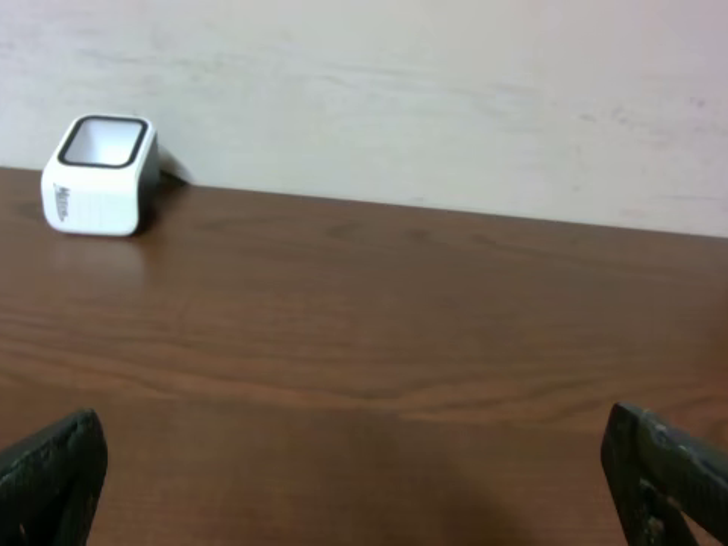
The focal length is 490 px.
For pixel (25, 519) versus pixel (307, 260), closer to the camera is pixel (25, 519).
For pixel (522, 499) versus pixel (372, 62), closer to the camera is pixel (522, 499).
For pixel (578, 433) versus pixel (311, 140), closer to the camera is pixel (578, 433).
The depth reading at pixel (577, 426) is 33.5 centimetres.
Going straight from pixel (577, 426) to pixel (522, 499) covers 7.9 centimetres.
